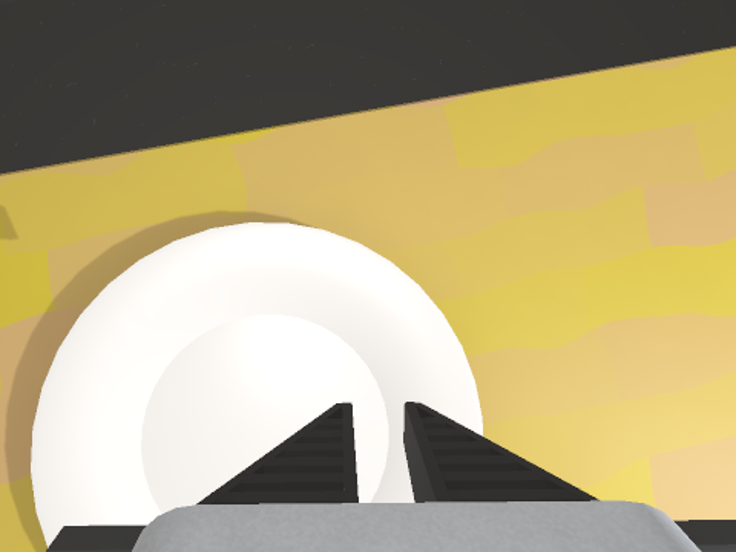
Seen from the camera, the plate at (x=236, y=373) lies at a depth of 24.0 cm.
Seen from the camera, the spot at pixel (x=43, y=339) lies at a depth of 23.1 cm.
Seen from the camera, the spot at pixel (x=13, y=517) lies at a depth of 22.2 cm.
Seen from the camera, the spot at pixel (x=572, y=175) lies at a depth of 28.3 cm.
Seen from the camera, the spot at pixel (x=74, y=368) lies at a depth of 21.9 cm.
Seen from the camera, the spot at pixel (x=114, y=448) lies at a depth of 22.4 cm.
